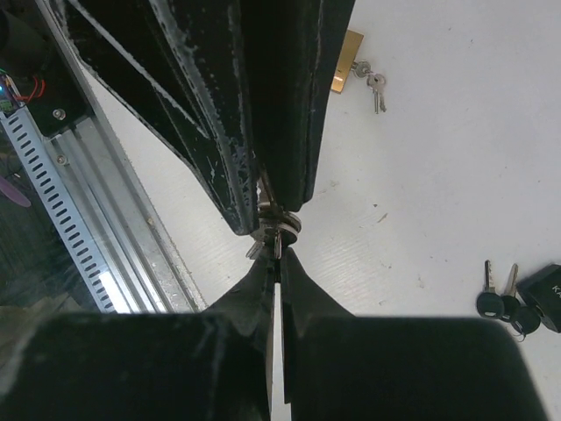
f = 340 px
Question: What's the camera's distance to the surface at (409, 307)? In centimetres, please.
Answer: Maybe 39.1 centimetres.

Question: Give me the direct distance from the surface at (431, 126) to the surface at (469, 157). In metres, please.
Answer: Roughly 0.054 metres.

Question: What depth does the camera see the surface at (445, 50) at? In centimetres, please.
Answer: I'd estimate 37.6 centimetres.

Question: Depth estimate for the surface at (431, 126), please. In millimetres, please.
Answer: Close to 381 millimetres.

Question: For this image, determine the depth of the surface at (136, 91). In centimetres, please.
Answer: Estimated at 10.0 centimetres.

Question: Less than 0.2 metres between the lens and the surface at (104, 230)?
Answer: nope

